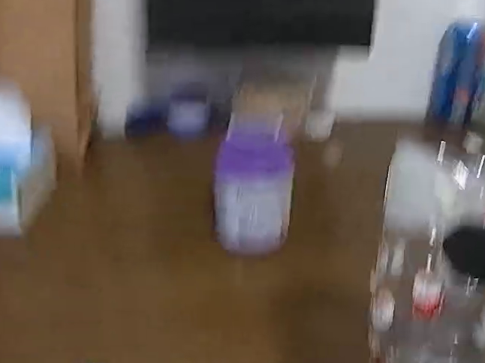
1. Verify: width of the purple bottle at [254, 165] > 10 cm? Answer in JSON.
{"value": false}
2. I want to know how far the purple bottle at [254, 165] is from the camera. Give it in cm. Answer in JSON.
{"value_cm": 34.4}
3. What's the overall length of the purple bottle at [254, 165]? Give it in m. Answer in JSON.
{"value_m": 0.103}
